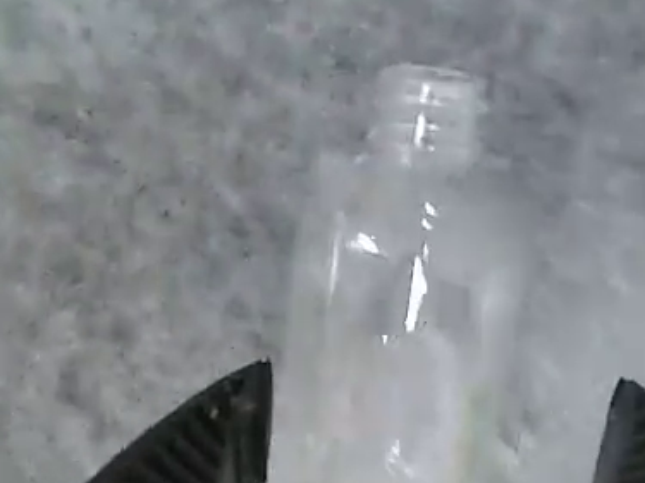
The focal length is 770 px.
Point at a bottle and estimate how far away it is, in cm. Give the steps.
Position in the image: (396, 361)
Edges: (281, 359), (502, 389)
Apparent size = sqrt((502 - 281)^2 + (389 - 359)^2) = 223 px
Real size ≈ 5.2 cm
Distance from the camera = focal length * real size / apparent size = 770 * 5.2 / 223 = 18.0 cm
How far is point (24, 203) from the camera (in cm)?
15.4
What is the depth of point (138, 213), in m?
0.157
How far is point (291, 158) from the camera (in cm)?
15.7
